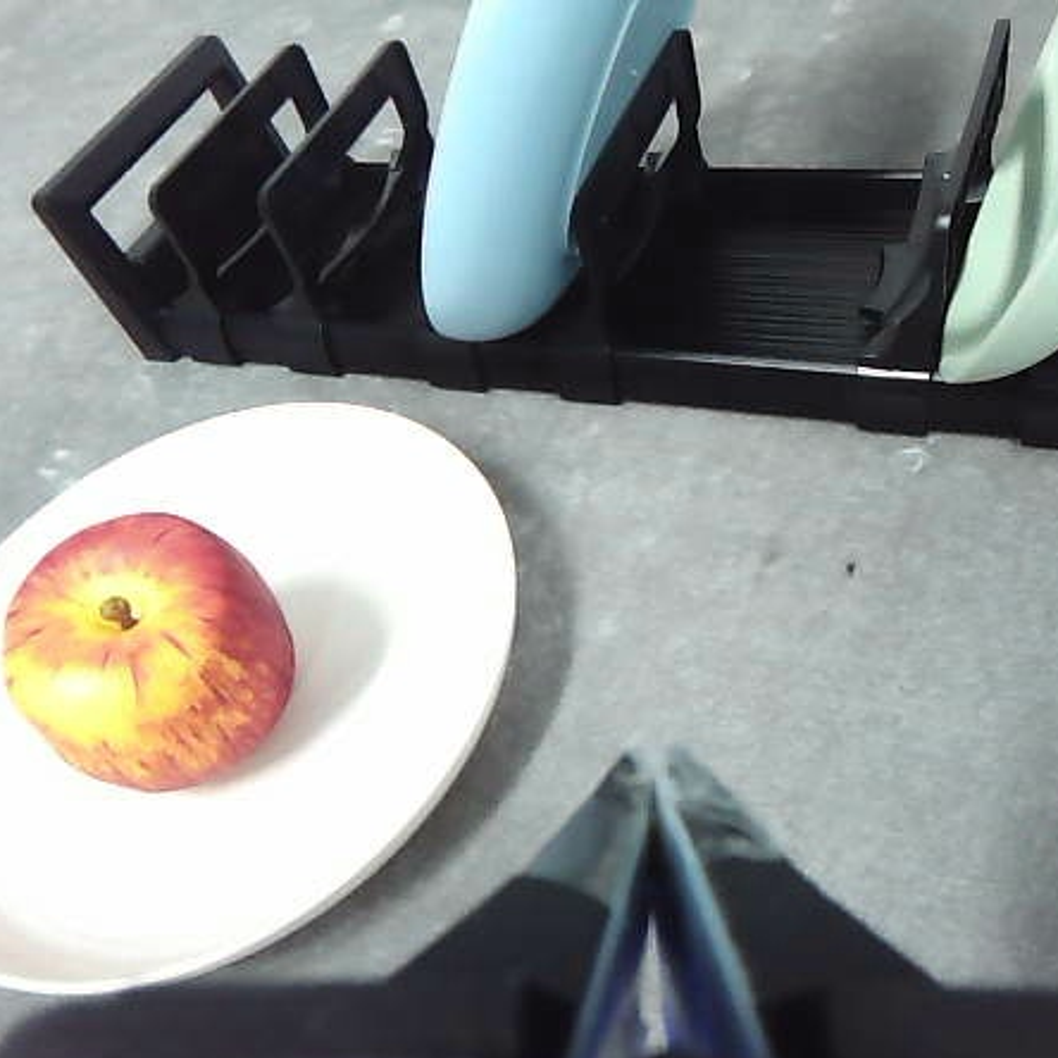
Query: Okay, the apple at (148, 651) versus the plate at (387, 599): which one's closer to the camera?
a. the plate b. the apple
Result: b
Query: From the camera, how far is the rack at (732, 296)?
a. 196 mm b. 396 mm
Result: b
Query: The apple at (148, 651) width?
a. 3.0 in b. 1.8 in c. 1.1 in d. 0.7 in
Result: a
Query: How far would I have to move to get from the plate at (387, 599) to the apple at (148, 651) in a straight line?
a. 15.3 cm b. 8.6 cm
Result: b
